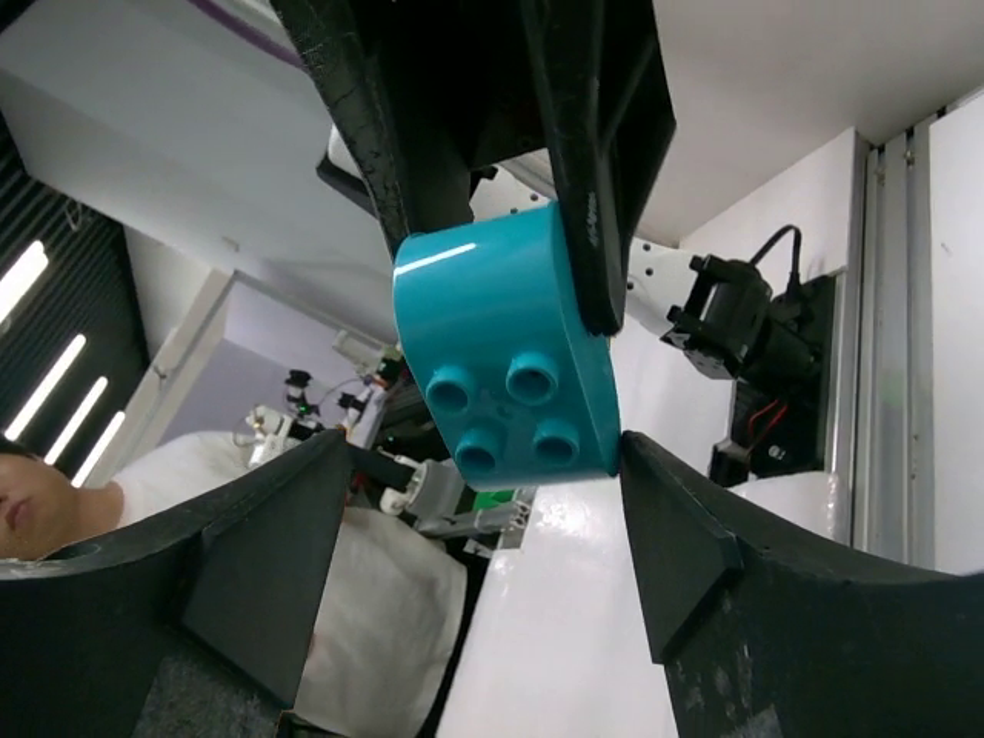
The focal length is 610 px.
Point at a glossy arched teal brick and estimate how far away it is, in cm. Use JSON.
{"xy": [514, 377], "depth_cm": 10.8}
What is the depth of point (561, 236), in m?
0.116
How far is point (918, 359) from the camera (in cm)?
45.7
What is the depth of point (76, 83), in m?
2.450
